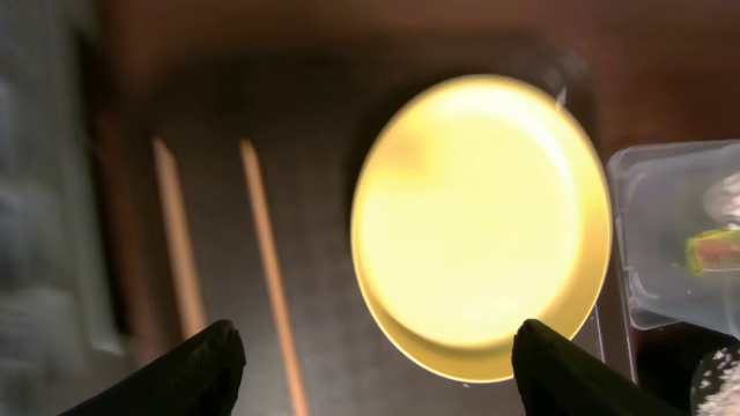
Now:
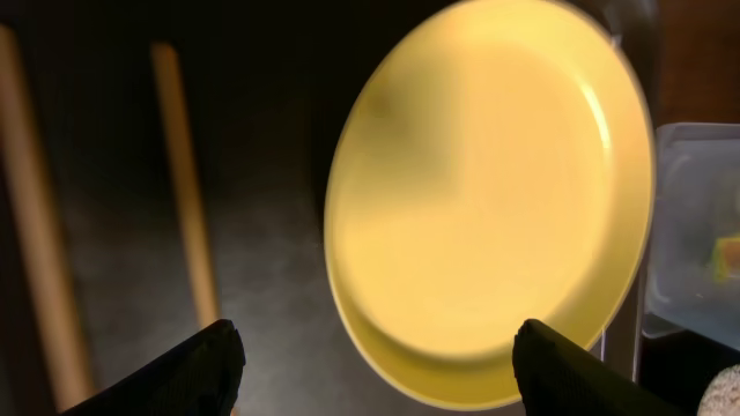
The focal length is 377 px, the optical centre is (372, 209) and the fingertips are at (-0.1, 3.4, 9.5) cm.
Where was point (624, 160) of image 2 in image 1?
[584, 188]
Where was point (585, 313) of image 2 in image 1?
[571, 309]
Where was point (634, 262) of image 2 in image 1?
[604, 268]
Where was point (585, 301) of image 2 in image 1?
[570, 299]
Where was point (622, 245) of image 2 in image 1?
[593, 254]
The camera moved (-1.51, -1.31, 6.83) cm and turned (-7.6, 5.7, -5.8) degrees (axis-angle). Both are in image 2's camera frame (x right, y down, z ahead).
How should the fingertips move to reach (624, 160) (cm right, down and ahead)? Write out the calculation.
Same point in image 1: (584, 188)
Lens distortion: small
Corrected for the turn = (584, 188) rotated by (7.6, -5.7, 5.8) degrees = (543, 159)
Disparity in x = 543 − 624 = -81 px
Pixels from centre = 543 − 372 = 171 px
Depth = (focal length × move right − pixels from centre × move ahead) ÷ disparity = (377 × (-1.51) − 171 × 6.83) ÷ (-81) = (-569.27 − 1167.93) ÷ (-81) = -1737.2 ÷ (-81) = 21.4 cm
Right of the camera ≈ 14.5 cm
Down from the camera ≈ -2.8 cm
Offset = (right, down, depth) − fingertips = (14.5, -2.8, 21.4) − (-0.1, 3.4, 9.5) = (14.6, -6.2, 11.9) cm
If I closed now, would that point be between the fingertips? no
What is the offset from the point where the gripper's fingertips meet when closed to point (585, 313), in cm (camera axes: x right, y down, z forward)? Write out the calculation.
Same point in image 1: (571, 309)
Lens distortion: small
Corrected for the turn = (571, 309) rotated by (7.6, -5.7, 5.8) degrees = (513, 270)
Disparity in x = 513 − 585 = -72 px
Pixels from centre = 513 − 372 = 141 px
Depth = (focal length × move right − pixels from centre × move ahead) ÷ disparity = (377 × (-1.51) − 141 × 6.83) ÷ (-72) = (-569.27 − 963.03) ÷ (-72) = -1532.3 ÷ (-72) = 21.3 cm
Right of the camera = (x − centre x) × depth ÷ focal length = (585 − 372) × 21.3 ÷ 377 = 12.0 cm
Down from the camera = (y − centre y) × depth ÷ focal length = (313 − 209) × 21.3 ÷ 377 = 5.9 cm
Offset = (right, down, depth) − fingertips = (12.0, 5.9, 21.3) − (-0.1, 3.4, 9.5) = (12.1, 2.5, 11.8) cm
If I closed now, would that point be between the fingertips? no
